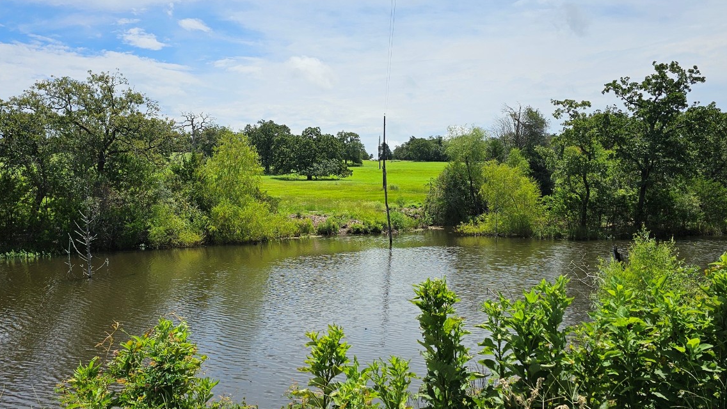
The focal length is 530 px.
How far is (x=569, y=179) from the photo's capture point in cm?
3996

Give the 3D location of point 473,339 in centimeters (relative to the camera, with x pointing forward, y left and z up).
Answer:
(1397, -288, -355)

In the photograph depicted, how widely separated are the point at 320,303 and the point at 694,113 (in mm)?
28898

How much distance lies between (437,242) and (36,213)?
26155 millimetres

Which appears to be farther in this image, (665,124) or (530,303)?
(665,124)

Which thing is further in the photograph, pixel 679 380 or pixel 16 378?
pixel 16 378

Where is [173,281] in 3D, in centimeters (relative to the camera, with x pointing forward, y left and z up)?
(2337, 857, -347)

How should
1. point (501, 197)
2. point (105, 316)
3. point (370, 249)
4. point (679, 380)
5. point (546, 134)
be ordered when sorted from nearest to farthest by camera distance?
point (679, 380)
point (105, 316)
point (370, 249)
point (501, 197)
point (546, 134)

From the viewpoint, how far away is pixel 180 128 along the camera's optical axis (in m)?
35.9

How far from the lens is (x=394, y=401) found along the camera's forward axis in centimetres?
529

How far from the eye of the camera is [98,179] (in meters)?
31.9

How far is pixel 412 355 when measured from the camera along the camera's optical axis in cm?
1324

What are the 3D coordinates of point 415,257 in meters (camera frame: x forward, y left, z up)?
(30.64, -2.98, -3.09)

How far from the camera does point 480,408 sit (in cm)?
533

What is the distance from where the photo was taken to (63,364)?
12.7 meters

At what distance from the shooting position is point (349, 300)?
64.7 feet

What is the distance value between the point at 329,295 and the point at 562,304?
1575 centimetres

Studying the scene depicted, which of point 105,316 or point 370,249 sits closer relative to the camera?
point 105,316

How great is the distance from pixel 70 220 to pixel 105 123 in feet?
20.8

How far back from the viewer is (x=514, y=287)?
68.3 feet

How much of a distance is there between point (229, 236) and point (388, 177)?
139 ft

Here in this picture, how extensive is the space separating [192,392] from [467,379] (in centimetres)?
310

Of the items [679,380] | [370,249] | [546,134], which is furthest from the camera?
[546,134]
